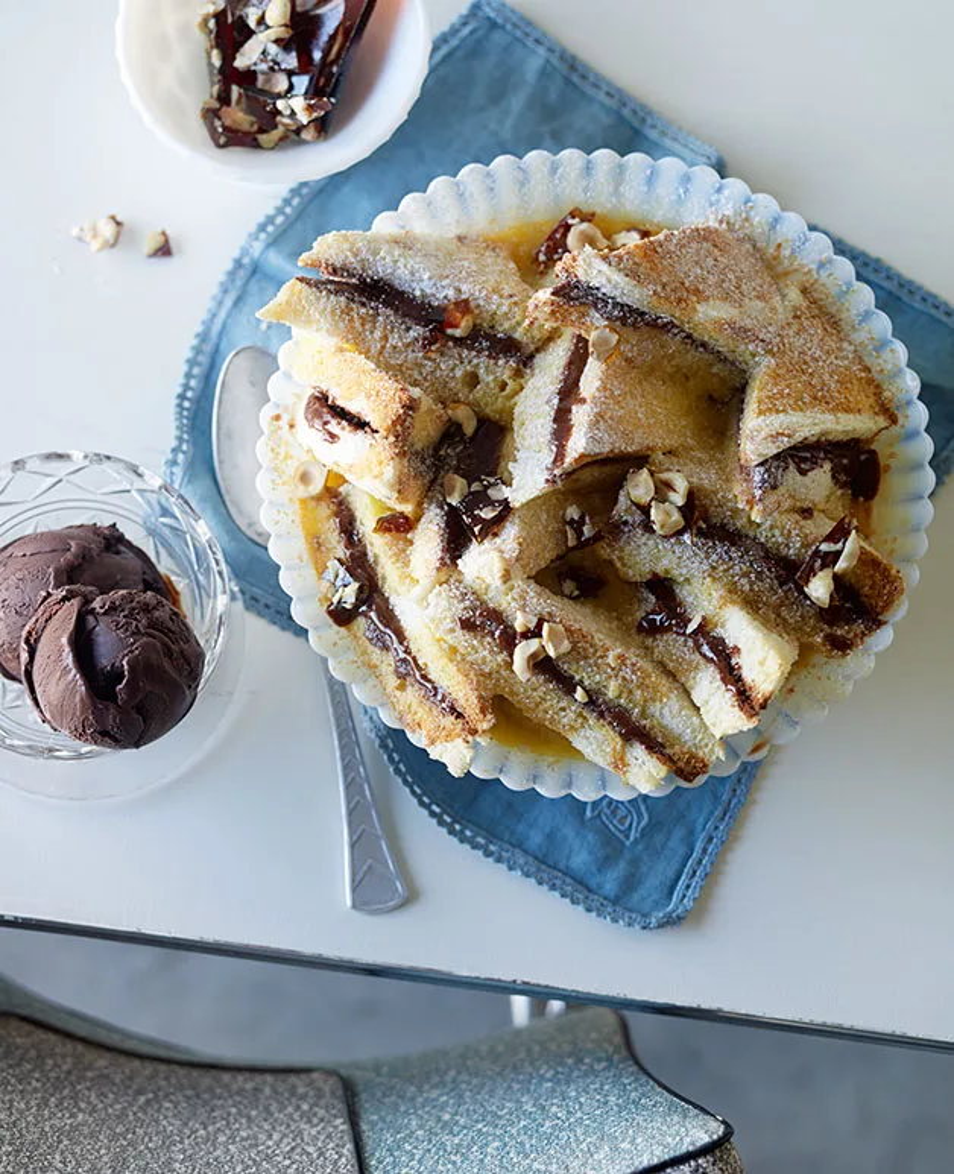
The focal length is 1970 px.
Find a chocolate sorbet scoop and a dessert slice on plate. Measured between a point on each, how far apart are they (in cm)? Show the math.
Chocolate sorbet scoop: at (111, 665), depth ≈ 67.2 cm
Dessert slice on plate: at (739, 331), depth ≈ 67.4 cm
Gap across the image ≈ 24.3 cm
Depth gap = 67.4 − 67.2 = 0.2 cm
Straight-line distance = √(gap across the image² + depth gap²) = √(24.3² + 0.2²) = 24.3 cm
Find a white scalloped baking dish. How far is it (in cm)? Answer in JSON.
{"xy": [669, 210], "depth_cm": 72.9}
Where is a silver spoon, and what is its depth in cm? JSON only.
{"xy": [245, 501], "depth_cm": 76.3}
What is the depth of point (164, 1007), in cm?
98.4
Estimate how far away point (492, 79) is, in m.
0.772
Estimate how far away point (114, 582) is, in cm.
70.9
